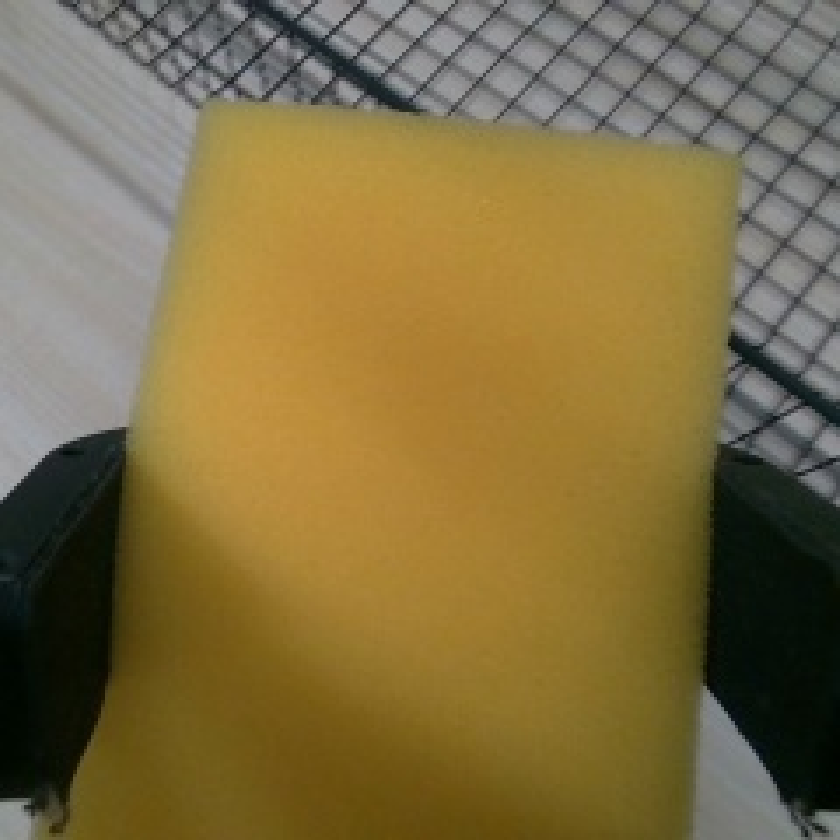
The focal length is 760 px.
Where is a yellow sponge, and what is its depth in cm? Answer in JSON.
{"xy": [411, 568], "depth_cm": 8.2}
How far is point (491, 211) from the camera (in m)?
0.088
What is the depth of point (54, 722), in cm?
7.1
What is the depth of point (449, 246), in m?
0.088
